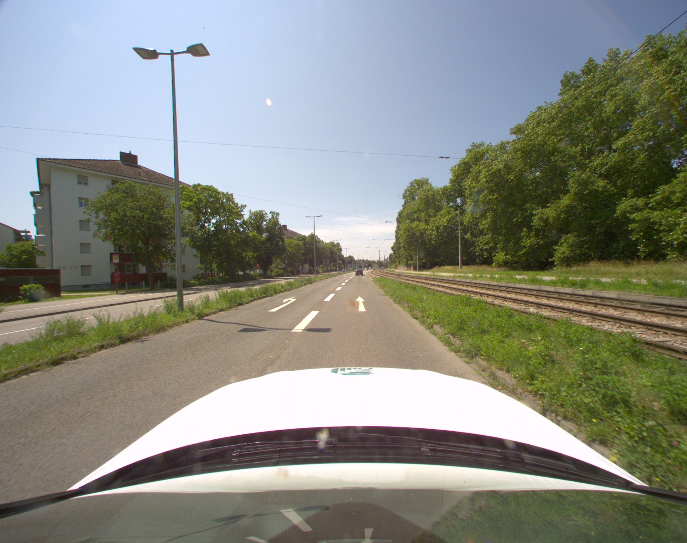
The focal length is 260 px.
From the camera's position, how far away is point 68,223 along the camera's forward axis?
1171 inches

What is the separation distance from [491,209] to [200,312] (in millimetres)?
34487

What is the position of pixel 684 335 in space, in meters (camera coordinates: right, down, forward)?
(6.56, 1.26, 5.01)

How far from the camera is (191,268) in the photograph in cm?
3926

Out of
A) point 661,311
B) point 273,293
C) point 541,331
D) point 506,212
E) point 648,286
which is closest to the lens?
point 541,331

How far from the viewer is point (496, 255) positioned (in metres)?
45.8

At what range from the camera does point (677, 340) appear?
4.83 m

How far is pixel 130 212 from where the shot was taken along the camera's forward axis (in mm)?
22910

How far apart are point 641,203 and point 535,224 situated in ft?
26.5

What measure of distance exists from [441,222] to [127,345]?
168ft

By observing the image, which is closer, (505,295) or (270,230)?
(505,295)

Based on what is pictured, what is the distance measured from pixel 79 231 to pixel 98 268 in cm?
467

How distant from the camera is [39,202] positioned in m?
33.8

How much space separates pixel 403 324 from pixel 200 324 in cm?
576

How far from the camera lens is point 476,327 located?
5.15 m

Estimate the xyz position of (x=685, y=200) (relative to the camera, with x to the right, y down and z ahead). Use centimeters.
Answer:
(2688, -548, 2049)

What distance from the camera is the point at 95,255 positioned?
31363 mm

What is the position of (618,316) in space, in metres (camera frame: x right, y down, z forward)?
(7.01, 1.19, 6.68)

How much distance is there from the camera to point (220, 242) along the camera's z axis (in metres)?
34.6

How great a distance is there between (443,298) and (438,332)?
378cm

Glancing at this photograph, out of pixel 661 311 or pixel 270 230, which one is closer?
pixel 661 311

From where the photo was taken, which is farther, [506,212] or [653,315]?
[506,212]

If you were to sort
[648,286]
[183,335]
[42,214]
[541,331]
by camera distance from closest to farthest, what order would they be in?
[541,331] < [183,335] < [648,286] < [42,214]
